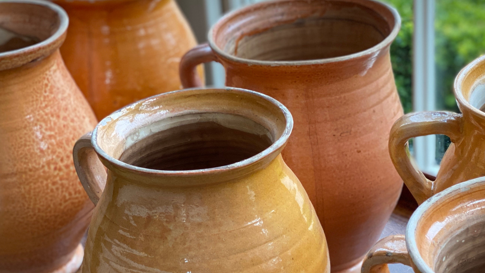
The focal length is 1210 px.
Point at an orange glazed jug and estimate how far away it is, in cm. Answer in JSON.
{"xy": [324, 103], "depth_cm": 108.1}
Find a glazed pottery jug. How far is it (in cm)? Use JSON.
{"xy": [202, 253], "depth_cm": 90.6}
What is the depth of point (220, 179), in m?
0.900
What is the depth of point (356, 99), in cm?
109.2
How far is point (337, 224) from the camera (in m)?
1.130
